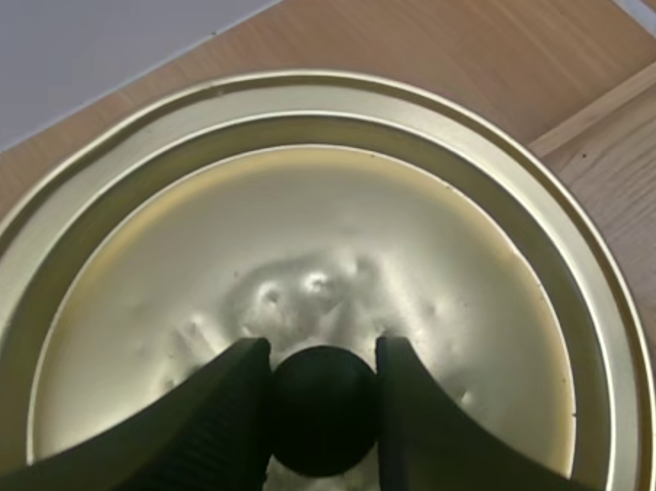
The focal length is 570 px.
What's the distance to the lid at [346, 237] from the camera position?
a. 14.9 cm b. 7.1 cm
a.
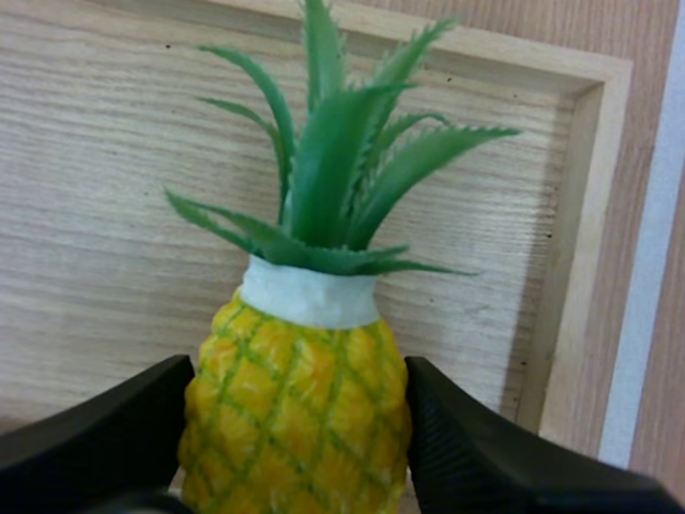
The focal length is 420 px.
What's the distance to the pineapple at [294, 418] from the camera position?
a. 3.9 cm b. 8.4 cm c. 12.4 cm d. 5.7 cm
b.
